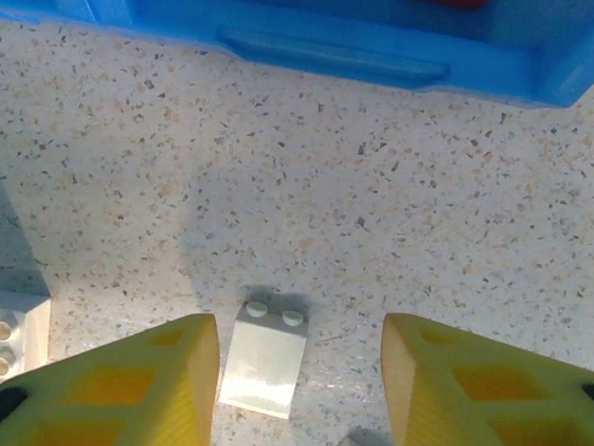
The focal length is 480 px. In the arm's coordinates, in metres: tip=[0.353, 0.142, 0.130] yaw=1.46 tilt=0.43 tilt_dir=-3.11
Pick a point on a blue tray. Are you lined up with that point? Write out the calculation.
Blue tray: at (327, 58)
Spot straight below the gripper: (314, 231)
Error right in the picture ≈ 0.006 m
Error up in the picture ≈ 0.067 m
Picture right, in the arm's axes = (cos(yaw), sin(yaw)) = (cos(1.46), sin(1.46)) = (0.111, 0.994)
Picture up, in the arm's axes = (-sin(yaw), cos(yaw)) = (-0.994, 0.111)
Move = error right × picture right + error up × picture up = 0.006 × (0.111, 0.994) + 0.067 × (-0.994, 0.111) = (-0.066, 0.013) m
New position = tip + move = (0.353, 0.142) + (-0.066, 0.013) = (0.287, 0.155) m
Length of the move = √((-0.066)² + 0.013²) = 0.067 m
Lined up (within 0.02 m)? 0.067 ≥ 0.02, so no
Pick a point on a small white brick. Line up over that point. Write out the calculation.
Small white brick: at (264, 357)
Spot straight below the gripper: (314, 231)
Error right in the picture ≈ -0.021 m
Error up in the picture ≈ -0.052 m
Picture right, in the arm's axes = (cos(yaw), sin(yaw)) = (cos(1.46), sin(1.46)) = (0.111, 0.994)
Picture up, in the arm's axes = (-sin(yaw), cos(yaw)) = (-0.994, 0.111)
Move = error right × picture right + error up × picture up = -0.021 × (0.111, 0.994) + (-0.052) × (-0.994, 0.111) = (0.049, -0.027) m
New position = tip + move = (0.353, 0.142) + (0.049, -0.027) = (0.402, 0.115) m
Length of the move = √(0.049² + (-0.027)²) = 0.056 m
Lined up to begin with (within 0.02 m)? 0.056 ≥ 0.02, so no
